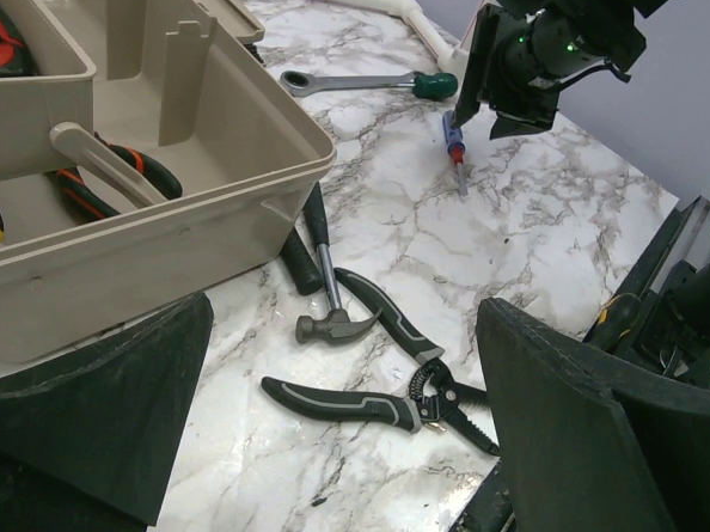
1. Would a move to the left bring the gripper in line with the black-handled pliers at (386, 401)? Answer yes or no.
No
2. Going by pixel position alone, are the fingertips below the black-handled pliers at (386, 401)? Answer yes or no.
No
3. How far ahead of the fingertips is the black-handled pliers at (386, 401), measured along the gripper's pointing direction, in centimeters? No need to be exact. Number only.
4
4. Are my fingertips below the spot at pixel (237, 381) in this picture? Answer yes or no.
No
